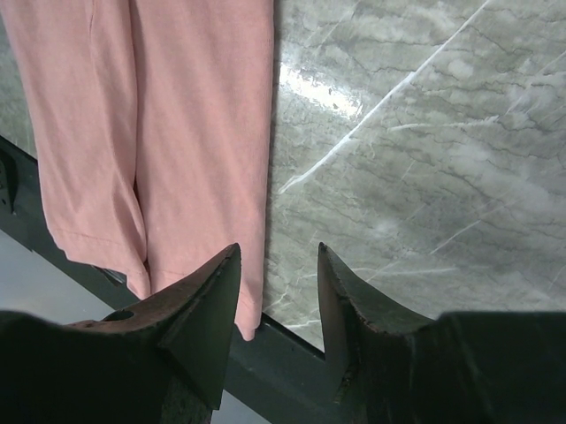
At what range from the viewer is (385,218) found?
0.192m

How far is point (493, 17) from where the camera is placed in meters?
0.136

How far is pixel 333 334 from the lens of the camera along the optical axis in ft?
0.303

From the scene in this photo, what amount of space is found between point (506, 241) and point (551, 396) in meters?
0.163

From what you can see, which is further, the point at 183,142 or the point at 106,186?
the point at 106,186

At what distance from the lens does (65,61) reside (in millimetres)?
246

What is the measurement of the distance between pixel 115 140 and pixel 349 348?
21.4 centimetres

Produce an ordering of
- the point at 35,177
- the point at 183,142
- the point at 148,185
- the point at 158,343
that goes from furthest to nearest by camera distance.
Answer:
1. the point at 35,177
2. the point at 148,185
3. the point at 183,142
4. the point at 158,343

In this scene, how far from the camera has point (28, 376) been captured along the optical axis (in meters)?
0.036

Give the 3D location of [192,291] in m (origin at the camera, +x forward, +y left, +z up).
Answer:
(0.094, 0.026, -0.022)

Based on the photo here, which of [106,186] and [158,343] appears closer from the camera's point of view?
[158,343]

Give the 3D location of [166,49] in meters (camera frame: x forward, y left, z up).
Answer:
(0.207, 0.074, 0.097)

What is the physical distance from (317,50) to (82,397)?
16.8 cm

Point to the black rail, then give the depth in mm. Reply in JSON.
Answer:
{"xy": [274, 371], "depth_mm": 289}

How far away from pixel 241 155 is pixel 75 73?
0.142m

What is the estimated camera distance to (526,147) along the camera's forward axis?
0.149 m

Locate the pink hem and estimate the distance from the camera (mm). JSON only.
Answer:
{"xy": [95, 249], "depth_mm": 312}

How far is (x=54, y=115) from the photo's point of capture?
0.265 metres

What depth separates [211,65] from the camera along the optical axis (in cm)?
19.8
